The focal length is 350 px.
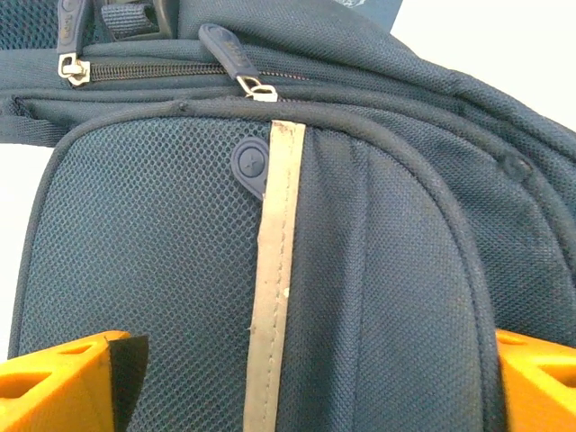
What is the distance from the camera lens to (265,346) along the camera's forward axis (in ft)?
0.313

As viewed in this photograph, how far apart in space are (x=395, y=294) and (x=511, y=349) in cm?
2.6

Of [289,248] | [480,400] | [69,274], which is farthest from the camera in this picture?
[69,274]

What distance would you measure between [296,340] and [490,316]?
0.047m

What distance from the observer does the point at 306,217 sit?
95 millimetres

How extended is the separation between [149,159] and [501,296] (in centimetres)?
11.2

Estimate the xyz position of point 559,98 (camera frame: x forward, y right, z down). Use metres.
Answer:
(0.118, 0.093, -0.040)

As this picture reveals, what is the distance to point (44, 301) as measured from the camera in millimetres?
123

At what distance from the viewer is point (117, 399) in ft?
0.263

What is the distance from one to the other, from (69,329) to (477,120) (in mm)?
147

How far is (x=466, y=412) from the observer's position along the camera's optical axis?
2.89 inches

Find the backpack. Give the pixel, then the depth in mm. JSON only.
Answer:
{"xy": [163, 253], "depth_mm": 109}

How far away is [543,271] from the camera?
95 mm

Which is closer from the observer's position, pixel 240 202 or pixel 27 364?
pixel 27 364

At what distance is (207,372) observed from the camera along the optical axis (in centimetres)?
10.2

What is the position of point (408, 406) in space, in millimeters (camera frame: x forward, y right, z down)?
(82, 29, 44)

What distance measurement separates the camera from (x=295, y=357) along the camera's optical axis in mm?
94

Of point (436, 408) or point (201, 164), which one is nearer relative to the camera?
point (436, 408)
